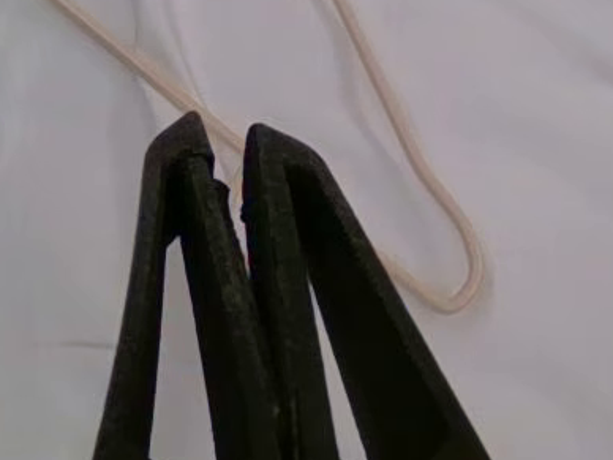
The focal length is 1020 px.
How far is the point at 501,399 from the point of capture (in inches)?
10.92

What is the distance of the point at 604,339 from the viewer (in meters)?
0.292

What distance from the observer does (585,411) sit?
0.282 m

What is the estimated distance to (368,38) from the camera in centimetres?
30.8

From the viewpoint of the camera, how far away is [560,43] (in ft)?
1.052

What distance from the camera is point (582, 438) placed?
10.98 inches

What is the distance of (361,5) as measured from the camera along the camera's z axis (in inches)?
12.31

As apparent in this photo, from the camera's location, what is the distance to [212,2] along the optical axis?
1.007ft

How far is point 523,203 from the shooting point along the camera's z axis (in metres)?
0.301
